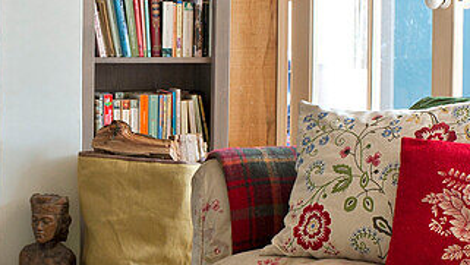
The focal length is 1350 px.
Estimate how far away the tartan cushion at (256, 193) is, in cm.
364.5
